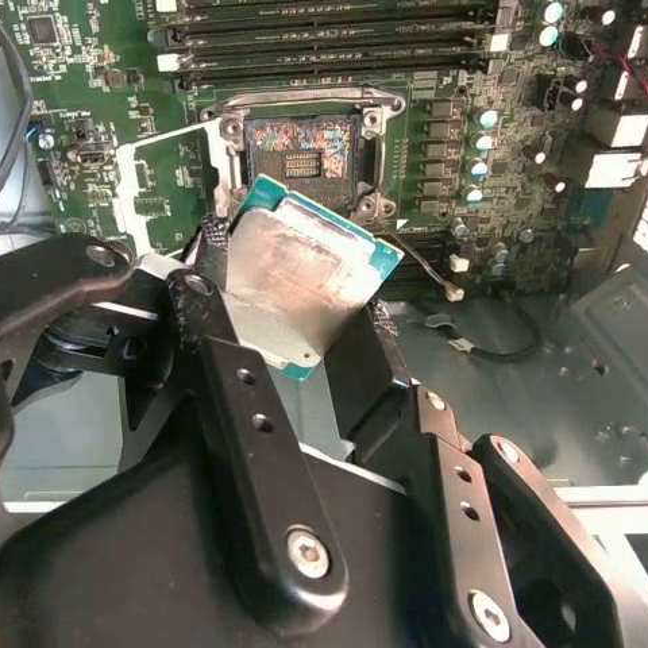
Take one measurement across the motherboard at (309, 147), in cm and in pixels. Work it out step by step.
Real span ~ 29.9 cm
Opposite edges: (35, 147), (641, 147)
Apparent span = 641 - 35 = 606 px
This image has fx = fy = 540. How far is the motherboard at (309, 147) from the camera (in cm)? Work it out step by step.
Depth = focal length * real span / apparent span = 540 * 29.9 / 606 = 26.6 cm
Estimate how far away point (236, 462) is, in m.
0.07
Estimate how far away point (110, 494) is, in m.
0.07
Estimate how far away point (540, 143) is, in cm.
27.4
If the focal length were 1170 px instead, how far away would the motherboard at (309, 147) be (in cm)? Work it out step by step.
Depth = focal length * real span / apparent span = 1170 * 29.9 / 606 = 57.7 cm
